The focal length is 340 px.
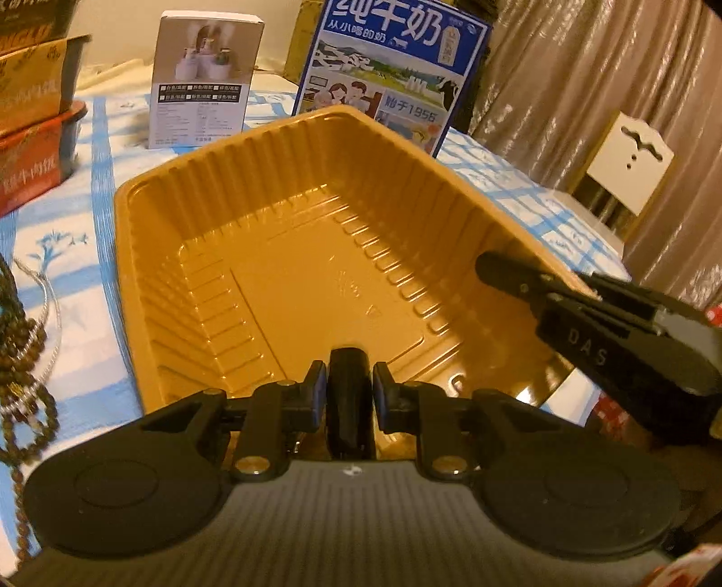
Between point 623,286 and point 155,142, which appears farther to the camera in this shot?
point 155,142

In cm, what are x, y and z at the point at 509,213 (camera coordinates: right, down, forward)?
(28.7, -13.3, 55.2)

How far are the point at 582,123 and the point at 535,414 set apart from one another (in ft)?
5.809

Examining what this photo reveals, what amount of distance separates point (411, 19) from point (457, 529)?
501mm

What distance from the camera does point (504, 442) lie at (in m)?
0.063

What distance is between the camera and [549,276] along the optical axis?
0.154 m

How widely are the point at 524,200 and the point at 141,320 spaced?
73.4cm

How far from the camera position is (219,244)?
261 mm

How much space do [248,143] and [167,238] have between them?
0.100 m

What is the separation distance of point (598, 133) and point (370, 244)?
5.372 ft

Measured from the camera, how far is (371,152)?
0.263 metres

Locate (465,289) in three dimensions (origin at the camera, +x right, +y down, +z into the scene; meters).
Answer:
(0.077, 0.002, 0.219)

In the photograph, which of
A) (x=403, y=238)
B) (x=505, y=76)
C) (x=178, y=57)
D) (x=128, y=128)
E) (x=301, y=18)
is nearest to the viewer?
(x=403, y=238)

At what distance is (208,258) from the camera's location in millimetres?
252

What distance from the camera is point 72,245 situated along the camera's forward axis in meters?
0.215

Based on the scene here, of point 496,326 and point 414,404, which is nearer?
point 414,404

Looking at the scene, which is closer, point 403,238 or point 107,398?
point 107,398

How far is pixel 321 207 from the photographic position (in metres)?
0.290

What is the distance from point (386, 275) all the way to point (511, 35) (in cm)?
196.1

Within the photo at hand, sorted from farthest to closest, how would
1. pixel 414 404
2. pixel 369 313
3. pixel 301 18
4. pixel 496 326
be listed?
pixel 301 18 → pixel 369 313 → pixel 496 326 → pixel 414 404

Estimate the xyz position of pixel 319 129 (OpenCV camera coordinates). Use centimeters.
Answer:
(-2.8, -13.7, 27.0)

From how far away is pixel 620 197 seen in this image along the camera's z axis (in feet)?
3.703

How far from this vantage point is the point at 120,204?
191 mm
